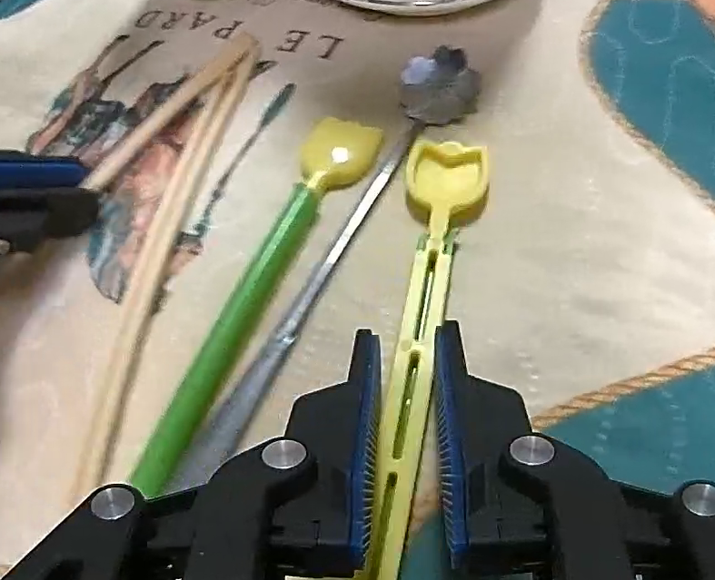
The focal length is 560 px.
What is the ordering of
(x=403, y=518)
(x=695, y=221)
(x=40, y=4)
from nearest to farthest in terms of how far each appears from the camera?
(x=403, y=518), (x=695, y=221), (x=40, y=4)

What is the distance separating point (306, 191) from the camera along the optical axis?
164mm

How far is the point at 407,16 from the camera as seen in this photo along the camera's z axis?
20.2 cm

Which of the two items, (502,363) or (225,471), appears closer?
(225,471)

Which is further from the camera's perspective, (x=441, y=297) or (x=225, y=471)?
(x=441, y=297)

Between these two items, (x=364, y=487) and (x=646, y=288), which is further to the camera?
(x=646, y=288)

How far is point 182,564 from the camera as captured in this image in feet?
0.24

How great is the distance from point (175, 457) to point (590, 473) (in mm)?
100

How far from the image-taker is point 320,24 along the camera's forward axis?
20.8 cm

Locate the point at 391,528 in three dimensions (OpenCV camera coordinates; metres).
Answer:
(0.007, 0.055, 0.120)

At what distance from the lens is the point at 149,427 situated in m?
0.14

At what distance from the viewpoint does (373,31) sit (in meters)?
0.20

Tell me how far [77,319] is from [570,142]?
6.46 inches

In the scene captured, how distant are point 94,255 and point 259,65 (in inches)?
3.73

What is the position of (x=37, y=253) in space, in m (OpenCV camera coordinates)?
(-0.112, -0.009, 0.173)

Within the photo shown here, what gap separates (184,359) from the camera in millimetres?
150

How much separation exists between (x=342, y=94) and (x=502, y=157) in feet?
0.20

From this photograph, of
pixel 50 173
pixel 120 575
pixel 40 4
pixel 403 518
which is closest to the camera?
pixel 120 575

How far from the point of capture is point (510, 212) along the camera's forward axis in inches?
6.09

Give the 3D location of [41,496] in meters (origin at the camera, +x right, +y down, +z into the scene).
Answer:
(-0.091, 0.062, 0.135)

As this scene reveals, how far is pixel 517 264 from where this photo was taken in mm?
147

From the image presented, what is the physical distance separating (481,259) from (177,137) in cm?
11.5
